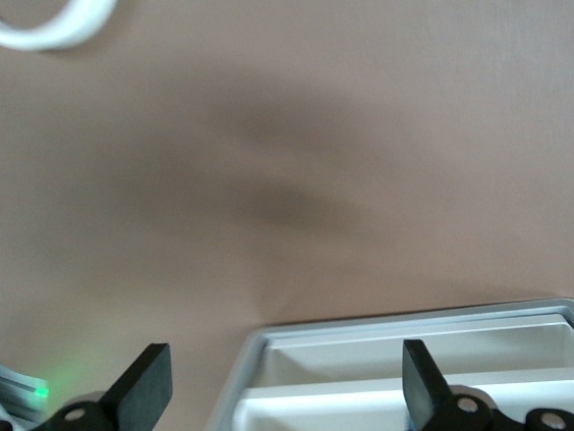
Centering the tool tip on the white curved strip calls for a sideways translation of 0.15 m to the left.
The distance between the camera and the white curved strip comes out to 0.29 m.
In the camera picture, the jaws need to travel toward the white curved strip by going up.
